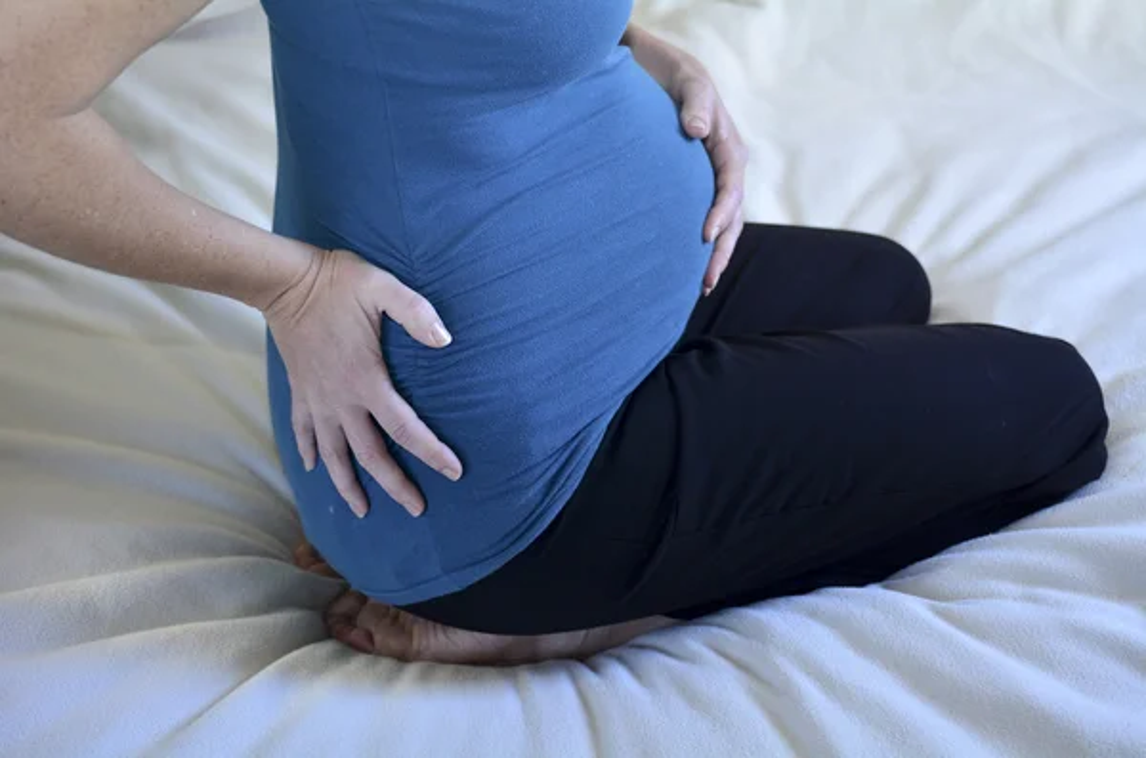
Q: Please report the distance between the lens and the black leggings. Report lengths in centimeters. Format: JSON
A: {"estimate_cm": 101.7}
